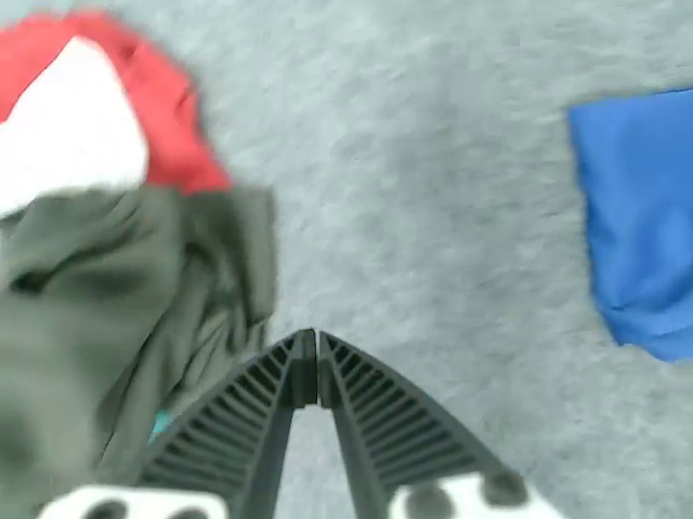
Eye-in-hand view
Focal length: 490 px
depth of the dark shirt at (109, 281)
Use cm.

It's about 20.7 cm away.

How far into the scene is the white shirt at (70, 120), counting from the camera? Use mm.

Depth: 273 mm.

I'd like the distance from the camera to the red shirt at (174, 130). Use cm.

Close to 29.6 cm.

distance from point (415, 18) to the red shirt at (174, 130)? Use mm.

Looks like 168 mm.

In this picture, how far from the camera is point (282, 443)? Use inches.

It's roughly 4.1 in from the lens.

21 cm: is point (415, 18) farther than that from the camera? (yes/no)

Yes

